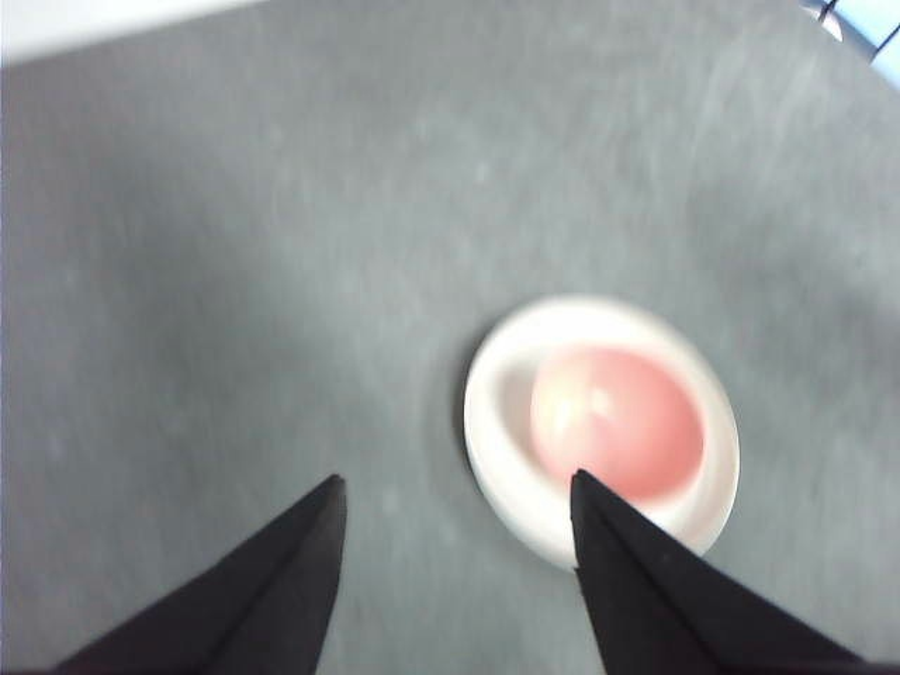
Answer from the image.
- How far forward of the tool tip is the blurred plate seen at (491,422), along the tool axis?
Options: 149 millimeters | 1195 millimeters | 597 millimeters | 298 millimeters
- 298 millimeters
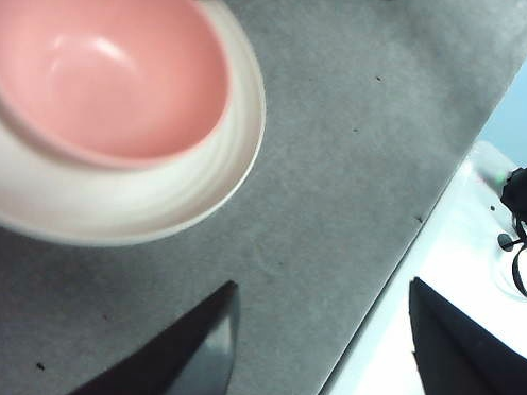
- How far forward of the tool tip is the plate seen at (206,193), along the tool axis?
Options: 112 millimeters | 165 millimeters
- 165 millimeters
